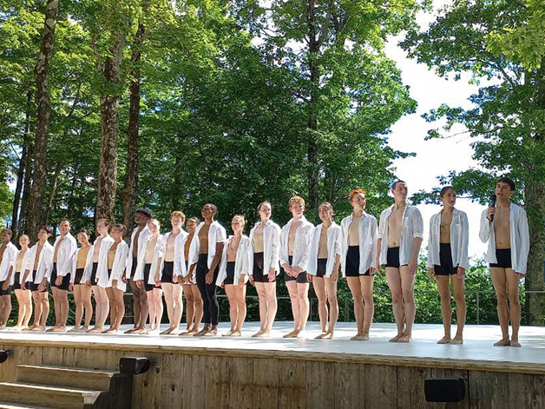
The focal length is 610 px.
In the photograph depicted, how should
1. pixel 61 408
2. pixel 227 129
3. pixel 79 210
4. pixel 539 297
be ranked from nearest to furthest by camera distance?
1. pixel 61 408
2. pixel 539 297
3. pixel 227 129
4. pixel 79 210

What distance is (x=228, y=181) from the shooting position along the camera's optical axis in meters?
22.4

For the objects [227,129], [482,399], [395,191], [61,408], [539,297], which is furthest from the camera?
[227,129]

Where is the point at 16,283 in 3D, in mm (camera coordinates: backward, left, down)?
(-11787, 4733, 1468)

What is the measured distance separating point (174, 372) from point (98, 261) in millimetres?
4509

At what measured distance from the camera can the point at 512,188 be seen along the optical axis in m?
6.63

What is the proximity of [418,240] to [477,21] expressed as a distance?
1578cm

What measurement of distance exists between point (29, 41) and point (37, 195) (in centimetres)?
749

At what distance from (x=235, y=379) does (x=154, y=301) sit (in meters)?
4.46

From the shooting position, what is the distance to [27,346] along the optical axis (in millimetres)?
7783

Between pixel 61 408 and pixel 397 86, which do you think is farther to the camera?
pixel 397 86

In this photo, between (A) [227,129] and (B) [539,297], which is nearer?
(B) [539,297]

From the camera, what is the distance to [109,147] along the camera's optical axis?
1615 centimetres

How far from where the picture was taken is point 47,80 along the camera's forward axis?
51.3 ft

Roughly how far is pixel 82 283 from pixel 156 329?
1.56m

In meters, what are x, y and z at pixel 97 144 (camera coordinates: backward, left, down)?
(-26.91, 7.46, -2.56)

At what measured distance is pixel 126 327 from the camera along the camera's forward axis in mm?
12041

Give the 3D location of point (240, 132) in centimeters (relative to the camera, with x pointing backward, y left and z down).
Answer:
(-2292, 116, -267)

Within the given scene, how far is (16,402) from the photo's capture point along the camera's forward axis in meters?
6.63

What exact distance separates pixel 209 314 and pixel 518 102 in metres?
14.5

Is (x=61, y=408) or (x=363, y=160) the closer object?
(x=61, y=408)

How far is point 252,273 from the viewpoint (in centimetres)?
894

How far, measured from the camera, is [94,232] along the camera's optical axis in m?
28.4
